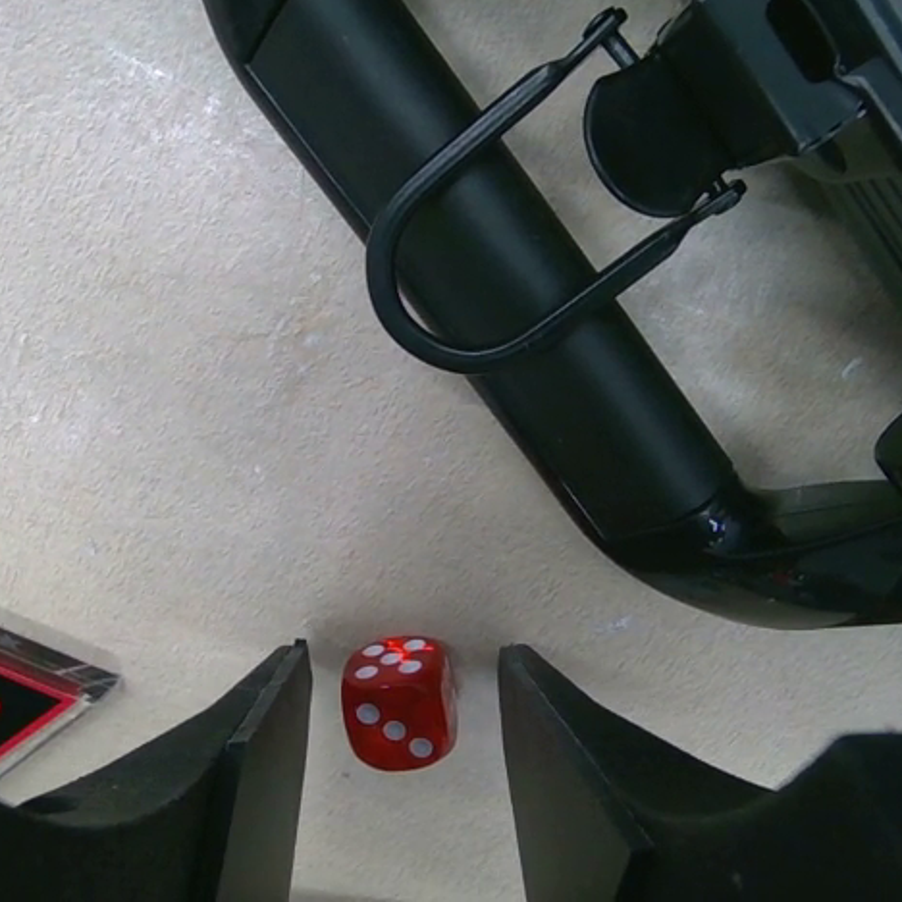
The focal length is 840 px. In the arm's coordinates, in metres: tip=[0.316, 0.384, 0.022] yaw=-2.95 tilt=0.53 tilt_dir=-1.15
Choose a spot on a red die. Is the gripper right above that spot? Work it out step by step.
Red die: at (399, 679)
Spot straight below the gripper: (404, 655)
Gap right in the image ~ 0.000 m
Gap up in the image ~ -0.001 m
Image right, in the arm's axes = (cos(yaw), sin(yaw)) = (cos(-2.95), sin(-2.95)) = (-0.982, -0.190)
Image up, in the arm's axes = (-sin(yaw), cos(yaw)) = (0.190, -0.982)
Move = gap right * image right + gap up * image up = 0.000 * (-0.982, -0.190) + (-0.001) * (0.190, -0.982) = (0.000, 0.001) m
Goal = tip + move = (0.316, 0.384) + (0.000, 0.001) = (0.316, 0.385) m
Length of the move = sqrt(0.000**2 + 0.001**2) = 0.001 m
Lined up (within 0.02 m)? 0.001 < 0.02, so yes
